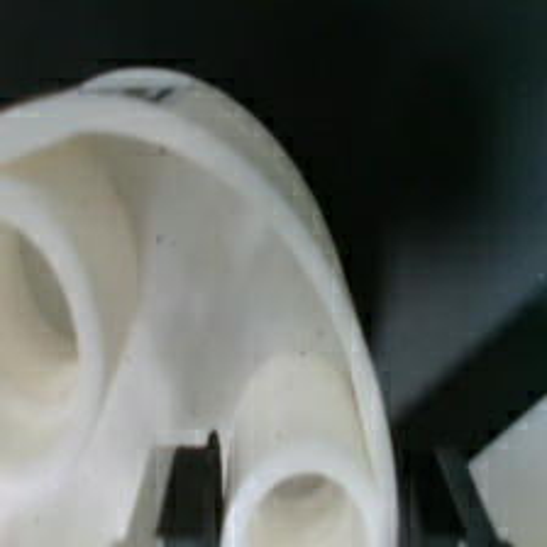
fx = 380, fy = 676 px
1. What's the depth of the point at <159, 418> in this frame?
8.5 cm
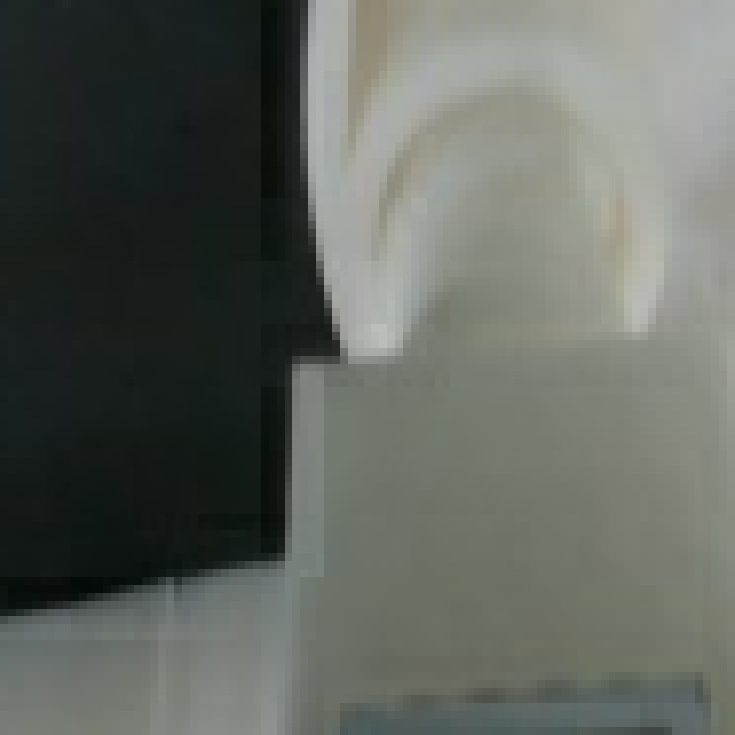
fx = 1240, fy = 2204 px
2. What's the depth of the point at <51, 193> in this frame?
16.6 cm
